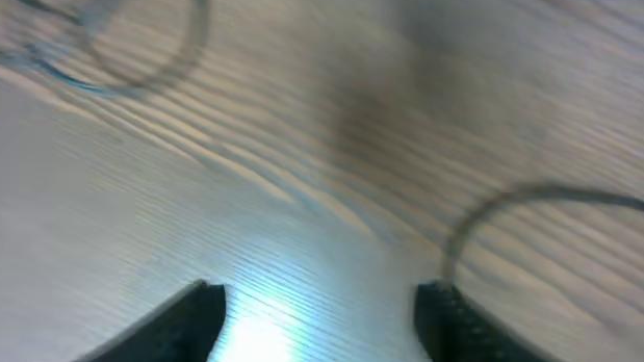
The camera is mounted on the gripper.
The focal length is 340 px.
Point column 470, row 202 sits 234 mm from the camera.
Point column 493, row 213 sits 232 mm from the camera.
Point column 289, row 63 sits 246 mm from the camera.
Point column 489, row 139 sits 236 mm from the camera.
